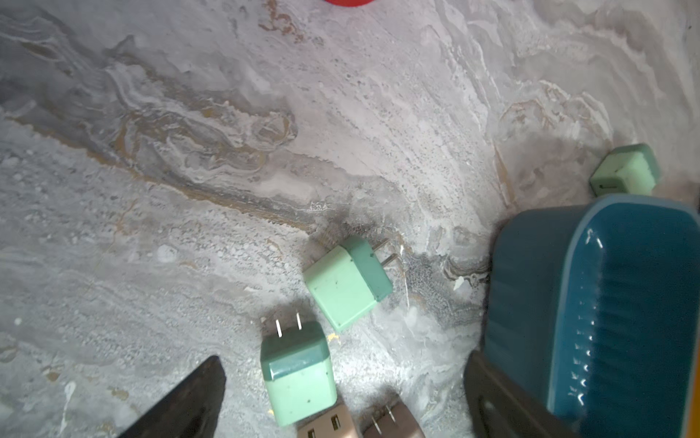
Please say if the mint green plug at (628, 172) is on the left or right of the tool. Right.
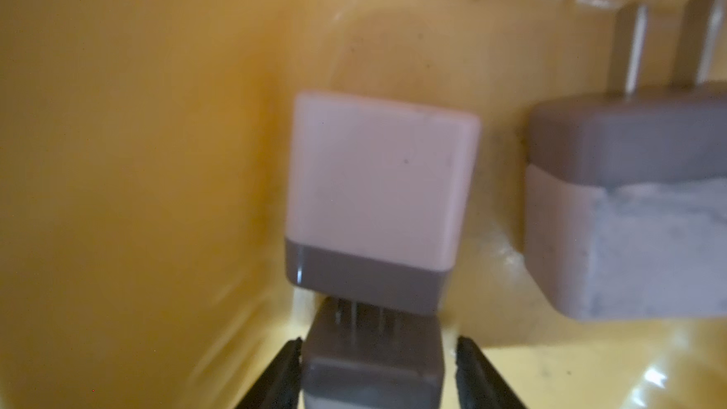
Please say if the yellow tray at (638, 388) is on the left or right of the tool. Right.
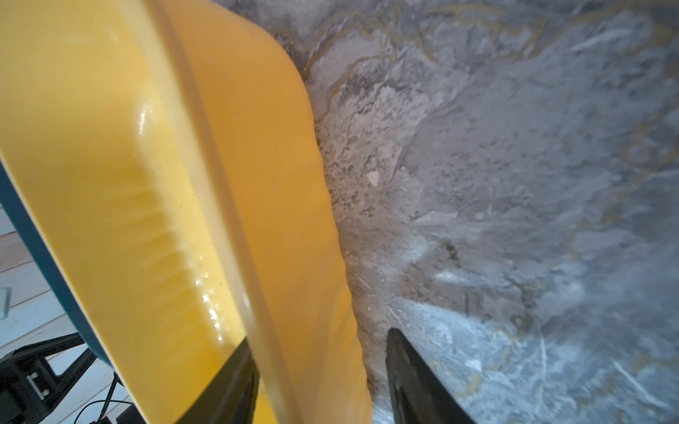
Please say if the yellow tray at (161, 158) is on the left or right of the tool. Left.
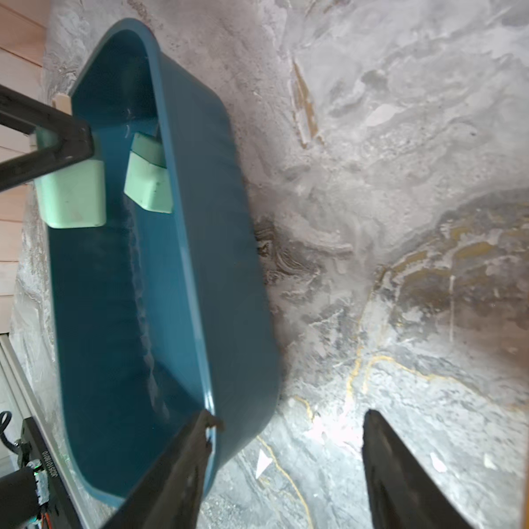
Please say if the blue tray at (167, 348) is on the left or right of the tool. Left.
